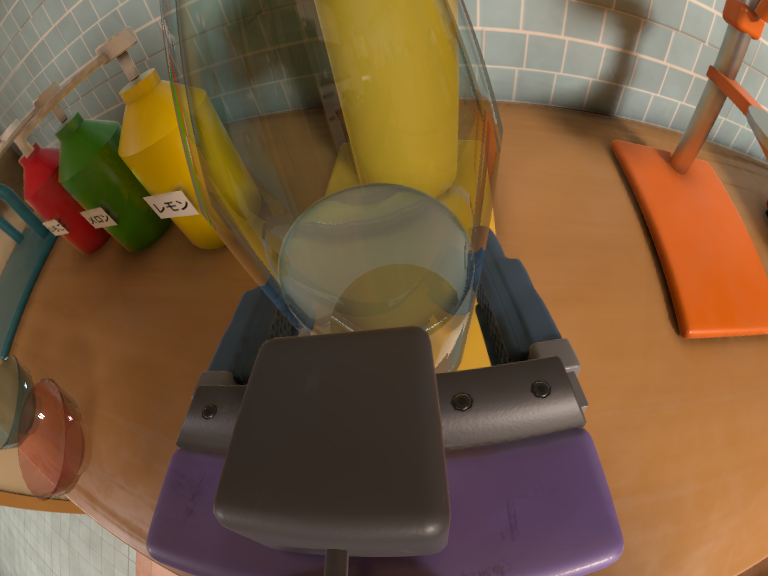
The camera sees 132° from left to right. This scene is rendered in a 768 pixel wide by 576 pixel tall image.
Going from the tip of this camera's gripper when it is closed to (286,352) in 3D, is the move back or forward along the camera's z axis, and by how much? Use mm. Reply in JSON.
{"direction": "back", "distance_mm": 103}

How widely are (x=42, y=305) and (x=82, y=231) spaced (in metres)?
0.159

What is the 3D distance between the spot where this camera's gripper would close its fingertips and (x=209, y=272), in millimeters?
207

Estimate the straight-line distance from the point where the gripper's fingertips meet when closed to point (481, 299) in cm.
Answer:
5.0

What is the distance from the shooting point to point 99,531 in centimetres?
81.9

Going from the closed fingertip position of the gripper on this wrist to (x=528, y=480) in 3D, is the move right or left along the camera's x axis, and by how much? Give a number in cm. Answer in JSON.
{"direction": "right", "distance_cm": 2.7}

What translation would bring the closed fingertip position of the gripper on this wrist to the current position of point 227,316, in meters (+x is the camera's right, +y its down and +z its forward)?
(-0.130, 0.036, 0.101)

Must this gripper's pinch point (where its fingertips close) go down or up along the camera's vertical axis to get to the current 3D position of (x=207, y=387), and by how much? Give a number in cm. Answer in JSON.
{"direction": "down", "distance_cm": 3.9}

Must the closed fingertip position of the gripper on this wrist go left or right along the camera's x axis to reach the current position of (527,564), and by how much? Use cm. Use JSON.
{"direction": "right", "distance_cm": 2.4}

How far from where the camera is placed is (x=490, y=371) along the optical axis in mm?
71

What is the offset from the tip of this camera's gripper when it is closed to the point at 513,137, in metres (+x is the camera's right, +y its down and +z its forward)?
(0.144, -0.154, 0.166)

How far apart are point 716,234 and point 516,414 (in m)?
0.359

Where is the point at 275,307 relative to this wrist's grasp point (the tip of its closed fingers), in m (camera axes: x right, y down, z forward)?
(-0.040, 0.019, -0.035)

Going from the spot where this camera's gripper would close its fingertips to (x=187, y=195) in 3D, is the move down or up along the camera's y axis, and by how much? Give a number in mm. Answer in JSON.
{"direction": "up", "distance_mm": 64}

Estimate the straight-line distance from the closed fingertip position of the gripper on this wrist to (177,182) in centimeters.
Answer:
18.8

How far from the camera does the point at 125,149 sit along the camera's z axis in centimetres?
18.6

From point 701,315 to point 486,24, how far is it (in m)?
0.359

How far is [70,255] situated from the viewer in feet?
1.153

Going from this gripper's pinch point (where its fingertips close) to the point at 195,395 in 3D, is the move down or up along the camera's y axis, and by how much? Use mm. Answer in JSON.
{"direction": "down", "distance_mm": 41}

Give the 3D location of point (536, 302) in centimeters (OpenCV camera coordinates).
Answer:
(4.9, 0.5, 9.9)
